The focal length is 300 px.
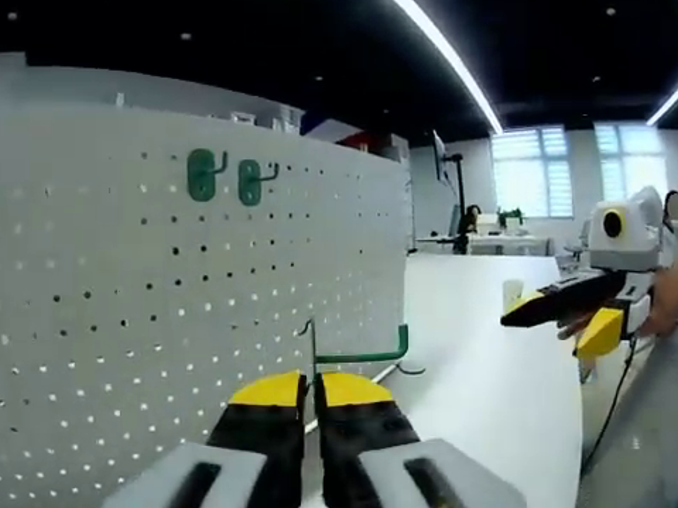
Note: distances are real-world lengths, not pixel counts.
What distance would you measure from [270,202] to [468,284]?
1.047 meters

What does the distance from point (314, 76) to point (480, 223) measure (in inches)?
109.84

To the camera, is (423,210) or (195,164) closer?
(195,164)

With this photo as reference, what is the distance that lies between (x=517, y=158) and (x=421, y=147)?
6.506 ft

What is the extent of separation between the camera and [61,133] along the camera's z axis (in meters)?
0.127

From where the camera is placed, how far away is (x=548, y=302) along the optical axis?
8.32 inches

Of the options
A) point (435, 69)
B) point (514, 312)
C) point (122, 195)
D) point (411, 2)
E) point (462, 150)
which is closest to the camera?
point (122, 195)

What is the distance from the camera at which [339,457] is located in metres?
0.057

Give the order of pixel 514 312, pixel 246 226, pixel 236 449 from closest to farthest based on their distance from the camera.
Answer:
pixel 236 449 < pixel 514 312 < pixel 246 226

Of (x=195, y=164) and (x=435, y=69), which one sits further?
(x=435, y=69)

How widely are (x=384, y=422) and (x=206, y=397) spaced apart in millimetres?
233

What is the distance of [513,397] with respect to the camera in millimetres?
371

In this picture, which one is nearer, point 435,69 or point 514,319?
point 514,319

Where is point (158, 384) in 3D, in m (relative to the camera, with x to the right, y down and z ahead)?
(-0.146, 0.114, 0.200)

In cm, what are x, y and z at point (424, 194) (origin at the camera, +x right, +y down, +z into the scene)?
(161.1, -109.1, 535.0)

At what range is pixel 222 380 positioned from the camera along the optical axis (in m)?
0.251

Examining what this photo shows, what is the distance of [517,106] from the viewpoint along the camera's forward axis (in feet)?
12.854

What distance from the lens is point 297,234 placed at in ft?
1.045

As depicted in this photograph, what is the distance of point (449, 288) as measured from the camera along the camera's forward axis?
3.557 ft

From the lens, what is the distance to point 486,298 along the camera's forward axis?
2.988 feet

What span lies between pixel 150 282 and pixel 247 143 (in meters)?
0.155

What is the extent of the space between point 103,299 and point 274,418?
179 mm

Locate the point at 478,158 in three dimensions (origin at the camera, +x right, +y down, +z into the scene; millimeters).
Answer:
(2777, -1796, 5208)
